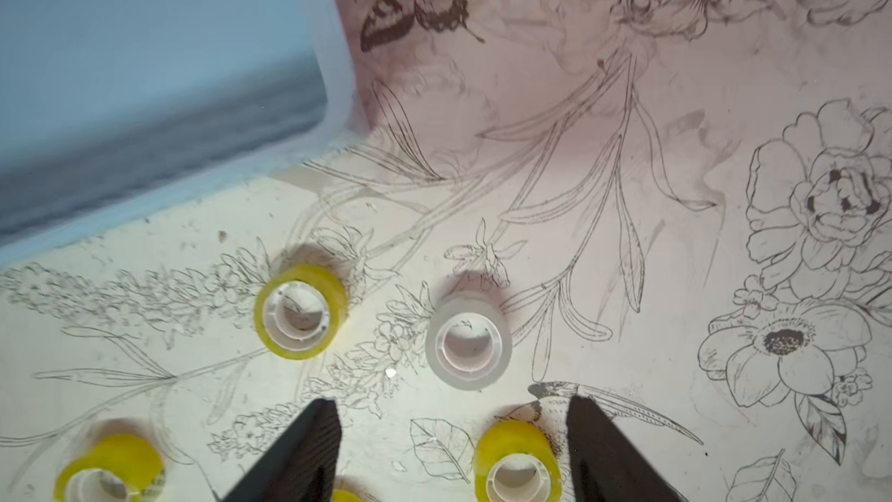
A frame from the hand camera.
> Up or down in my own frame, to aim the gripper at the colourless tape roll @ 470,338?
Move down.
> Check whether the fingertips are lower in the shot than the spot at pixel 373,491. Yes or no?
No.
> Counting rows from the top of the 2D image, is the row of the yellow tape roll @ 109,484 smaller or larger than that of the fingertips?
The row number is larger for the yellow tape roll @ 109,484.
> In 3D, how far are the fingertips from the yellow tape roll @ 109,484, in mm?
Around 265 mm, I'd say.
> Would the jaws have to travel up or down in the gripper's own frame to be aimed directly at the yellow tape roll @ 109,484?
The gripper should go down.
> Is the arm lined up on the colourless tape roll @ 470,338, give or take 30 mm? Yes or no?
No.
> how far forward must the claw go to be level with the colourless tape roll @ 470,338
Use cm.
Around 9.8 cm forward.
